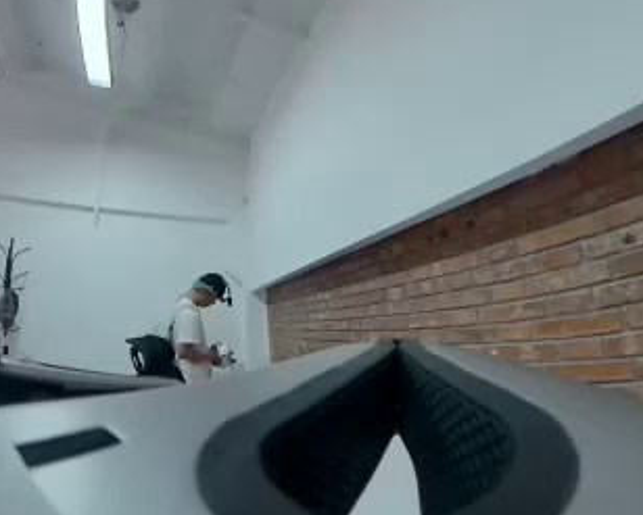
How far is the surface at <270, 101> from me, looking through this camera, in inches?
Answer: About 115.4 in.
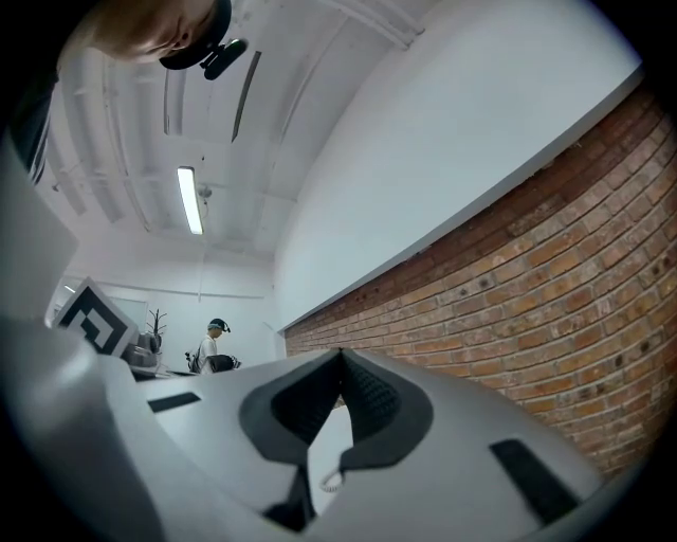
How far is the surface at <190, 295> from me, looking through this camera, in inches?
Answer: About 96.5 in.
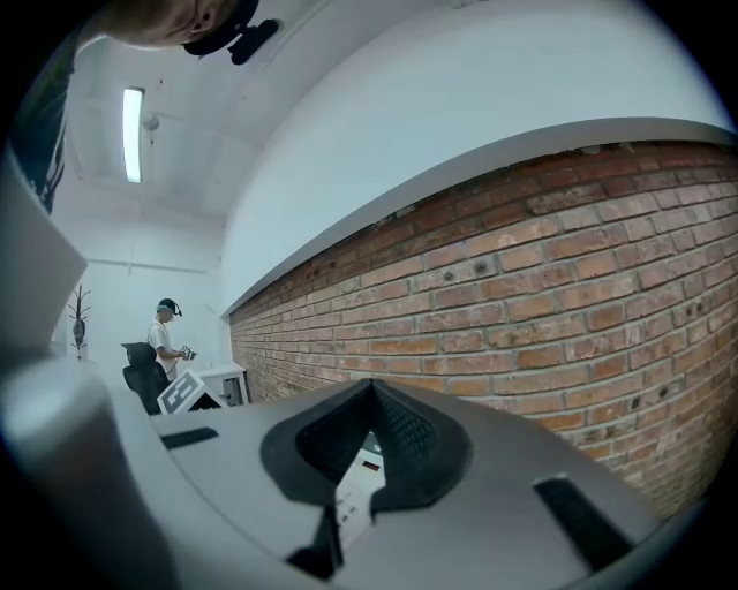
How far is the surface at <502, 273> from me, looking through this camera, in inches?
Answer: About 14.2 in.
